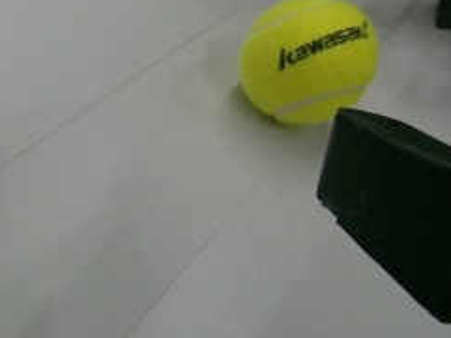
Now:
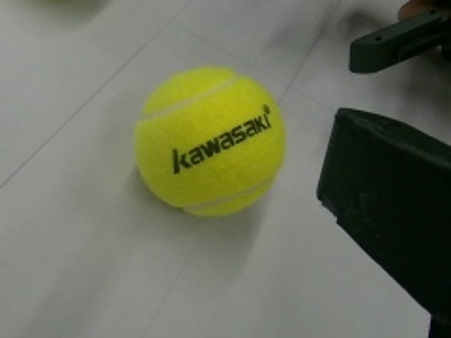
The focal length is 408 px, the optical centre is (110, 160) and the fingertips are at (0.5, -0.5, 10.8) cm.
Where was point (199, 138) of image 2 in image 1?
[306, 37]
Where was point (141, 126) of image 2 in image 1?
[250, 39]
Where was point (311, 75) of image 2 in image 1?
[394, 45]
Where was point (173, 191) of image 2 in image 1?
[275, 88]
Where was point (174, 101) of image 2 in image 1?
[285, 13]
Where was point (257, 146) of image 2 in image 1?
[355, 49]
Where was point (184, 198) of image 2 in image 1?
[284, 96]
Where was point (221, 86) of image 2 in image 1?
[327, 1]
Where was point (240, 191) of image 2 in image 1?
[336, 89]
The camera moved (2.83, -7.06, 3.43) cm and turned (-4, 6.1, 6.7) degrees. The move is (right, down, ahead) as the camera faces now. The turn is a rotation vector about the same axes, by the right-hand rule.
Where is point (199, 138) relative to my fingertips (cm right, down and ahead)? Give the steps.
Match in image 1: (306, 37)
Lens distortion: small
Corrected for the turn = (306, 37) rotated by (4, -6.1, -6.7) degrees = (242, -8)
Shift in y = -8 − 138 = -146 px
Pixels from centre = -8 − 160 = -168 px
Depth = (focal length × move down − pixels from centre × move ahead) ÷ shift = (408 × (-7.06) − (-168) × 3.43) ÷ (-146) = (-2880.48 − (-576.24)) ÷ (-146) = -2304.24 ÷ (-146) = 15.8 cm
Right of the camera = (x − centre x) × depth ÷ focal length = (199 − 110) × 15.8 ÷ 408 = 3.4 cm
Down from the camera = (y − centre y) × depth ÷ focal length = (138 − 160) × 15.8 ÷ 408 = -0.9 cm
From the fingertips = (right, down, depth) − fingertips = (3.4, -0.9, 15.8) − (0.5, -0.5, 10.8) = (2.9, -0.4, 5.0) cm
Between the fingers? no
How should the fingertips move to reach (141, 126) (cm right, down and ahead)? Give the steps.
Match in image 1: (250, 39)
Lens distortion: small
Corrected for the turn = (250, 39) rotated by (4, -6.1, -6.7) degrees = (189, -2)
Shift in y = -2 − 126 = -128 px
Pixels from centre = -2 − 160 = -162 px
Depth = (focal length × move down − pixels from centre × move ahead) ÷ shift = (408 × (-7.06) − (-162) × 3.43) ÷ (-128) = (-2880.48 − (-555.66)) ÷ (-128) = -2324.82 ÷ (-128) = 18.2 cm
Right of the camera = (x − centre x) × depth ÷ focal length = (141 − 110) × 18.2 ÷ 408 = 1.4 cm
Down from the camera = (y − centre y) × depth ÷ focal length = (126 − 160) × 18.2 ÷ 408 = -1.5 cm
From the fingertips = (right, down, depth) − fingertips = (1.4, -1.5, 18.2) − (0.5, -0.5, 10.8) = (0.9, -1.0, 7.4) cm
Between the fingers? no
